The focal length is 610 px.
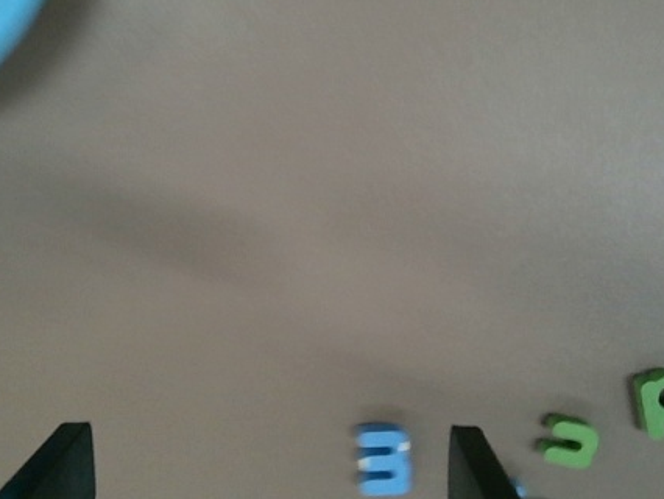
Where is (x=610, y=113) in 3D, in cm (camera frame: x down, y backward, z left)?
(-6.1, -26.9, -12.3)

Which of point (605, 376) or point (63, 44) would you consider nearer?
point (63, 44)

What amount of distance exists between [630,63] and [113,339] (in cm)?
26.8

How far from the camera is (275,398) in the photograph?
302 mm

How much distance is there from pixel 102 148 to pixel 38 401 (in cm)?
13.3

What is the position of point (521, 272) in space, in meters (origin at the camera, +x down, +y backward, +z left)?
(0.010, -0.288, -0.089)

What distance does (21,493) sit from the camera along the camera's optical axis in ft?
0.38

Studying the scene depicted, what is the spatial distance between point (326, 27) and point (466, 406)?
0.634ft

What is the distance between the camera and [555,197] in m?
0.28

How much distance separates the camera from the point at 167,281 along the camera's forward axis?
0.28 m

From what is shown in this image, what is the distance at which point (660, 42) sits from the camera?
0.859 ft

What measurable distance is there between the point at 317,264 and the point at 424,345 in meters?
0.07

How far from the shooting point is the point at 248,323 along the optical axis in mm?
290

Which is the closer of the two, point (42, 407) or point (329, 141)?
point (329, 141)

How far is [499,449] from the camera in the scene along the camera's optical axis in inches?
12.34

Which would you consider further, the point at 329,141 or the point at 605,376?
the point at 605,376

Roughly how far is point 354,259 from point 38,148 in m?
0.15

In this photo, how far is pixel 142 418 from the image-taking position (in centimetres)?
30.2

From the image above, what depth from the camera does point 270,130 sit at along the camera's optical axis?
0.27 metres

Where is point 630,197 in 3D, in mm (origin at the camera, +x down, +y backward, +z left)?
(-24, -280, -136)
